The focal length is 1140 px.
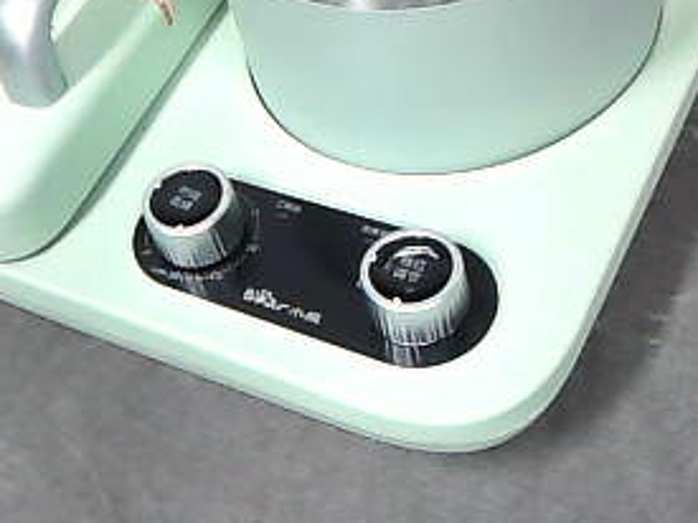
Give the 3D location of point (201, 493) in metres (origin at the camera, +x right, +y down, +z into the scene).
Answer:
(-0.053, 0.085, 0.412)

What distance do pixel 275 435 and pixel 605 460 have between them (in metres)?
0.115

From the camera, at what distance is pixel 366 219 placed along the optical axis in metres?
0.400

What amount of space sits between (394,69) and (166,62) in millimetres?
118

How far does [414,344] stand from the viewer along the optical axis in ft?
1.208

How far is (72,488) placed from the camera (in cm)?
42.0

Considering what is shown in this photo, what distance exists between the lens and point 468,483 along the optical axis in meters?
0.401

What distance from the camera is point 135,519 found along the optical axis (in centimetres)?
40.9

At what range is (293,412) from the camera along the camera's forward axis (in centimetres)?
42.6

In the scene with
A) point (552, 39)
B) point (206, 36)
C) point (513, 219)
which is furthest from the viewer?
point (206, 36)

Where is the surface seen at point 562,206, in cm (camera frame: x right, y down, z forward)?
(7.0, -1.8, 39.5)

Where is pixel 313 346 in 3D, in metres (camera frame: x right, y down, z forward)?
(-0.012, 0.028, 0.376)

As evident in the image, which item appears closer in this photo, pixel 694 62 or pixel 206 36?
pixel 694 62

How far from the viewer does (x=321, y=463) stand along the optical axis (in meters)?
0.413

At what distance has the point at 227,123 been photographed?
0.438 meters

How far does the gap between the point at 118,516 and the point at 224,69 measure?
0.179 metres

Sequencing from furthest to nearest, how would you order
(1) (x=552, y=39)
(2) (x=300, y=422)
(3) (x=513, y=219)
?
(2) (x=300, y=422)
(3) (x=513, y=219)
(1) (x=552, y=39)

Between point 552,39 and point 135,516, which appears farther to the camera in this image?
point 135,516

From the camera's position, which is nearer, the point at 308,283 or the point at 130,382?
the point at 308,283

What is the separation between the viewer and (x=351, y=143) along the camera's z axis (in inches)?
15.97

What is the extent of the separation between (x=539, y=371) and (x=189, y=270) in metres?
0.124

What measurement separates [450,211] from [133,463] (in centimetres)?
15.0
